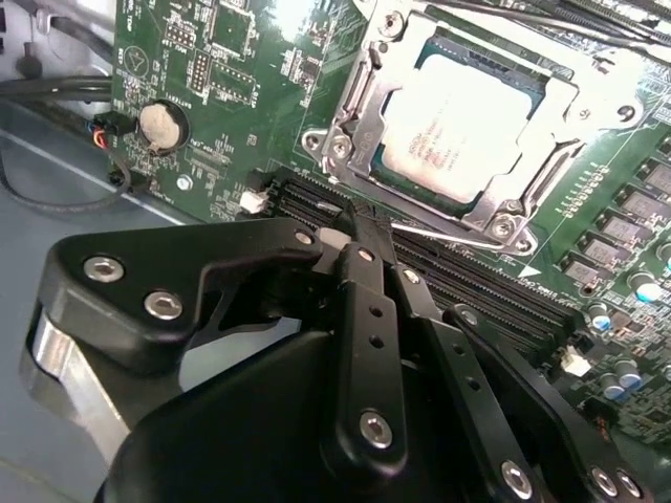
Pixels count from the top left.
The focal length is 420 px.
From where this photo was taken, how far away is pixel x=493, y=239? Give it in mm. It's about 164 mm away.
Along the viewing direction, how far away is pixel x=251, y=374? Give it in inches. Estimated at 2.8 in.
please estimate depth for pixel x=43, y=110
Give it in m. Its depth is about 0.222 m.
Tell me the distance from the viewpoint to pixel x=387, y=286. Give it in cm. It's about 12.2 cm away.
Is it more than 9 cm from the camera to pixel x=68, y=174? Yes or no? Yes
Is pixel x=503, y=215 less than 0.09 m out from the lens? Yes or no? No
